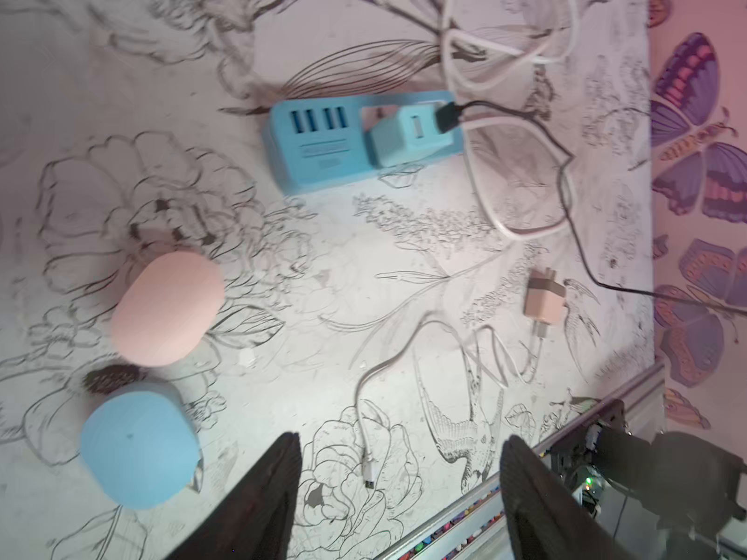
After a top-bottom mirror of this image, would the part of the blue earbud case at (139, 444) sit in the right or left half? left
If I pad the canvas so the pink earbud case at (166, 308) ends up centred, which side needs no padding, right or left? right
